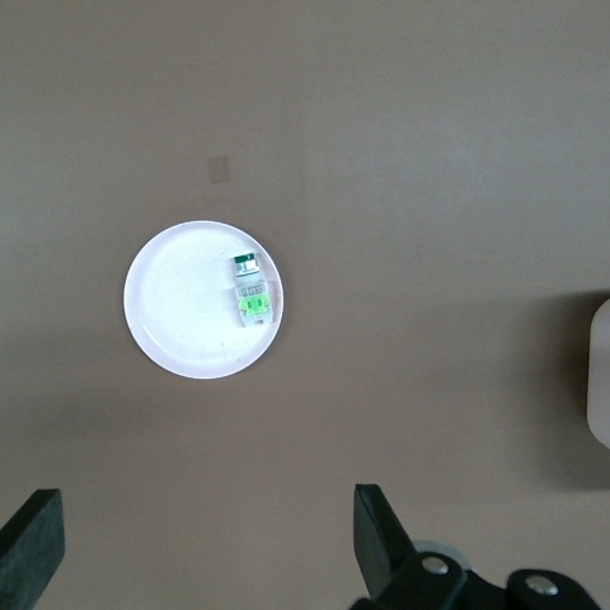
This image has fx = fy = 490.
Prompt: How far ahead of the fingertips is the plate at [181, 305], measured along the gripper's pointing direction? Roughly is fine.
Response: About 0.43 metres.

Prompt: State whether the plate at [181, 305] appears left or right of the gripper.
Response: Left.

